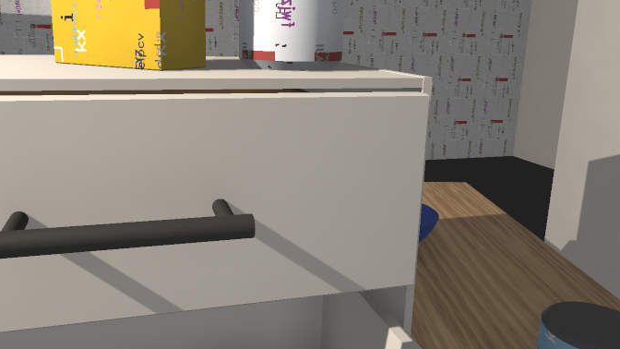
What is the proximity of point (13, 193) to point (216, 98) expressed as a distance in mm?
101

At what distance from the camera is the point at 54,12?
1.069ft

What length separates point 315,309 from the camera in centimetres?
43.7

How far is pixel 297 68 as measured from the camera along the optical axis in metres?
0.32

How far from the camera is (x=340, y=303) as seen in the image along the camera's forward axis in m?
0.40

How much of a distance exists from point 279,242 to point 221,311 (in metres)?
0.16

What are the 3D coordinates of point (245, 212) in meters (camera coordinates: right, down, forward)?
(-0.033, 0.019, 0.270)

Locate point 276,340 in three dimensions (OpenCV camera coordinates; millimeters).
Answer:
(-28, 133, 432)

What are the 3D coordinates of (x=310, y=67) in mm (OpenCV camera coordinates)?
(0, -65, 325)

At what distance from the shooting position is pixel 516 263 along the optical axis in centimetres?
66.5

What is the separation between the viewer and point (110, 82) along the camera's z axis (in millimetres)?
244

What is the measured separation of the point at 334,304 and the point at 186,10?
0.787 feet

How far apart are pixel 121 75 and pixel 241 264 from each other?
0.12 m

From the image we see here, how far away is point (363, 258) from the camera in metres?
0.30

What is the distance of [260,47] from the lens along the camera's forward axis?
1.046ft

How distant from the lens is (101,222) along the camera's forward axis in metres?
0.25
